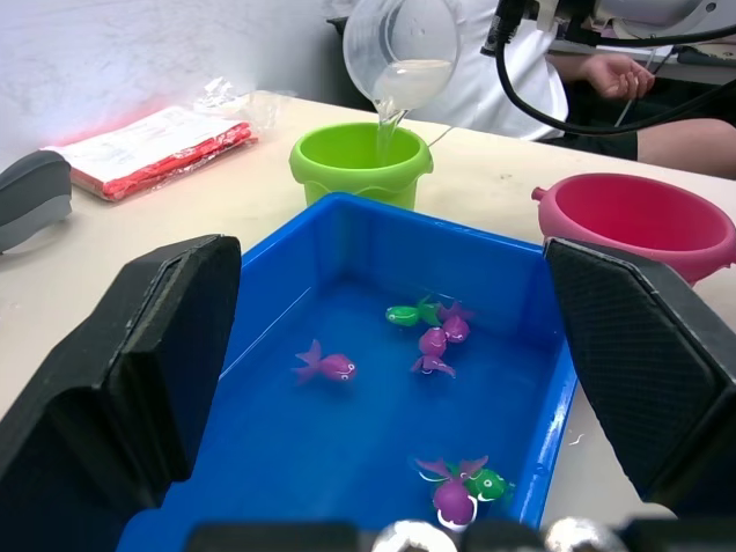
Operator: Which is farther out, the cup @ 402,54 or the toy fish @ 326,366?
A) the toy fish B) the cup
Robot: B)
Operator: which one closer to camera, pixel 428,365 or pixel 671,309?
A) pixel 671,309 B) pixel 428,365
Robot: A)
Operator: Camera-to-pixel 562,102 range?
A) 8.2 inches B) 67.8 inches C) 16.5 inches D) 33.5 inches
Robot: D)
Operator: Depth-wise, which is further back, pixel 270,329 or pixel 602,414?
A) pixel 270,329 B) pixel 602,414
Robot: A)
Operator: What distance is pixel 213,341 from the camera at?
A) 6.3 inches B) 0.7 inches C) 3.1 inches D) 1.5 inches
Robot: C)
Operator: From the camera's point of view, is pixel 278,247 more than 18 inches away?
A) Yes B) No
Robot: B)
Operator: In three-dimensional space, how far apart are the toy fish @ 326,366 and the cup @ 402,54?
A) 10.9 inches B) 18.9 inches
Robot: A)
